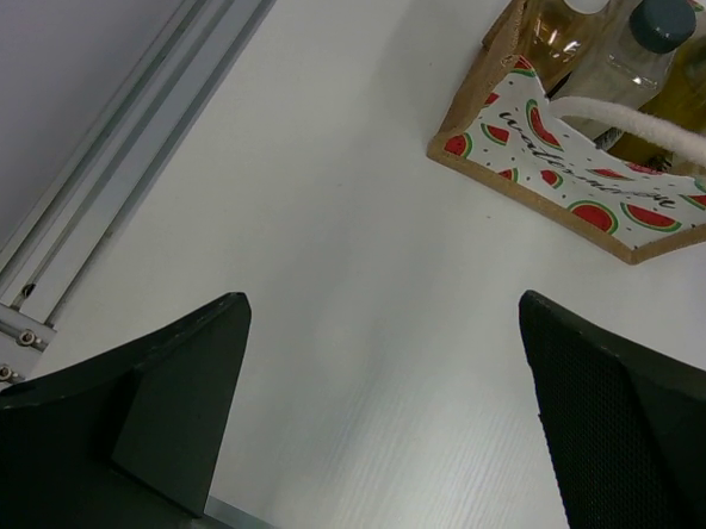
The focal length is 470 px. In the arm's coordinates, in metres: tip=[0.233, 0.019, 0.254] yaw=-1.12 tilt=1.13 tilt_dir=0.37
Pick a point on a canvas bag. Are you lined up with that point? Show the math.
Canvas bag: pixel (502, 136)
Where the gripper would land, going straight down: (332, 339)
Gap right in the picture ≈ 0.133 m
Gap up in the picture ≈ 0.164 m
Picture right, in the arm's axes = (cos(yaw), sin(yaw)) = (cos(-1.12), sin(-1.12)) = (0.436, -0.900)
Picture up, in the arm's axes = (-sin(yaw), cos(yaw)) = (0.900, 0.436)
Move = gap right * picture right + gap up * picture up = 0.133 * (0.436, -0.900) + 0.164 * (0.900, 0.436) = (0.206, -0.048) m
Target = tip + move = (0.233, 0.019) + (0.206, -0.048) = (0.439, -0.029) m
Distance to move = sqrt(0.206^2 + (-0.048)^2) = 0.212 m
Lined up (within 0.02 m)? 0.212 >= 0.02, so no
